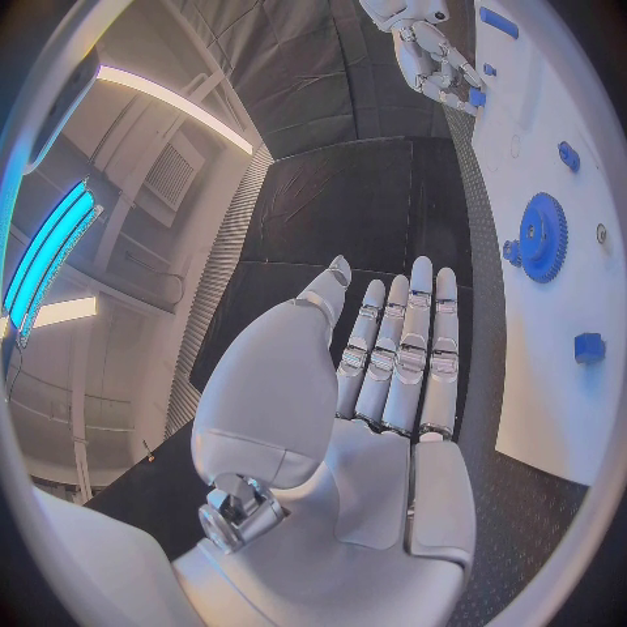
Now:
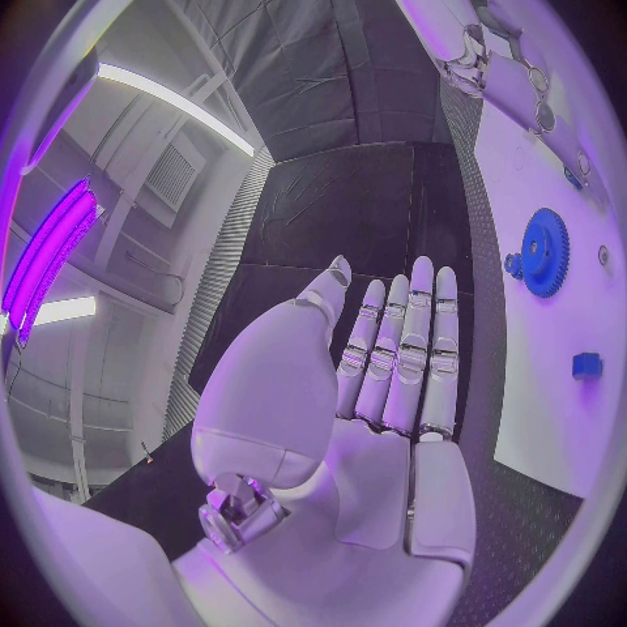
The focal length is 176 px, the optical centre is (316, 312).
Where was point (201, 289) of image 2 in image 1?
[202, 287]
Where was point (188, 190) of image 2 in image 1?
[187, 189]
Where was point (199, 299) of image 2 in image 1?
[199, 298]
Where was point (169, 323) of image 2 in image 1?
[169, 322]
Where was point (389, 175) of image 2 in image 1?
[388, 171]
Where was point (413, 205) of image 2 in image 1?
[412, 200]
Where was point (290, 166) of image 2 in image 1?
[289, 163]
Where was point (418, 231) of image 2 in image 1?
[417, 226]
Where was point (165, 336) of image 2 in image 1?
[166, 335]
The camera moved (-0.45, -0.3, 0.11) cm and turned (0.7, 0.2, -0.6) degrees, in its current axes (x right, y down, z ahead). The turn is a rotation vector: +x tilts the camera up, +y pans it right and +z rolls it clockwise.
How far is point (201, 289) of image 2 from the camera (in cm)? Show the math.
Same point in image 1: (202, 287)
Lens distortion: too large to triangulate
Estimated depth ≈ 143.4 cm
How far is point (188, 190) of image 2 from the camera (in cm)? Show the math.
Same point in image 1: (187, 189)
Lens distortion: too large to triangulate
Estimated depth ≈ 161.2 cm
